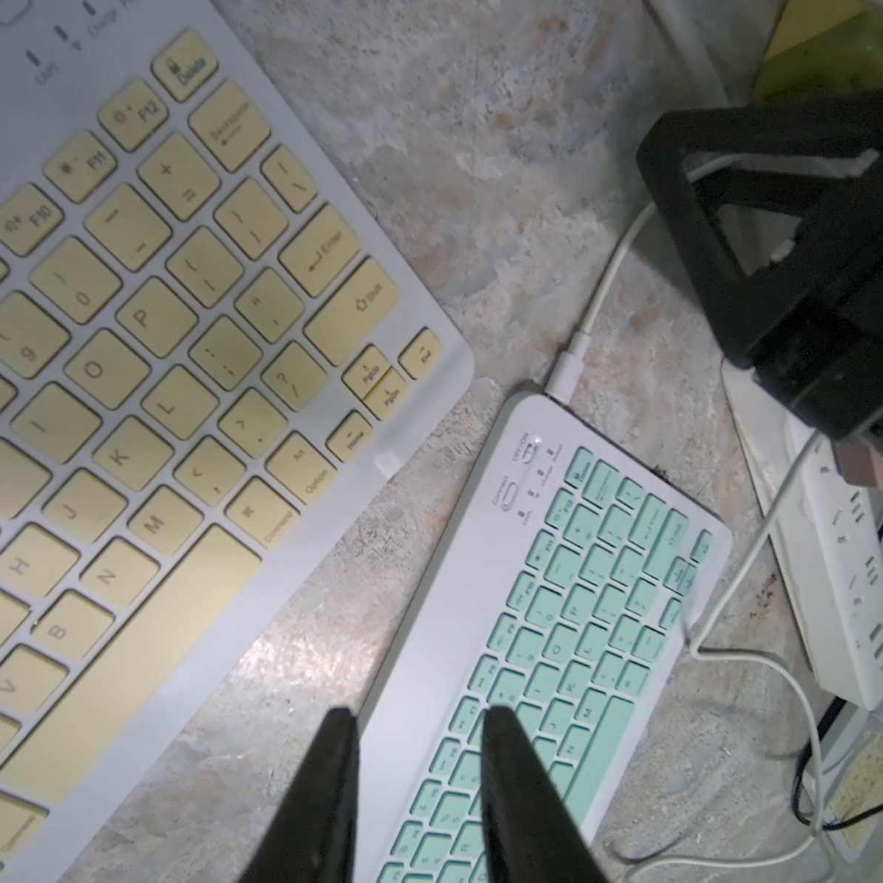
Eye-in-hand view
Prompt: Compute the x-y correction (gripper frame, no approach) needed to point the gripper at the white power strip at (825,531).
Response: Shift 19.3 cm to the right and 4.9 cm down.

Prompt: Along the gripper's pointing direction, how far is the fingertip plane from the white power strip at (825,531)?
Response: Something like 12.9 cm.

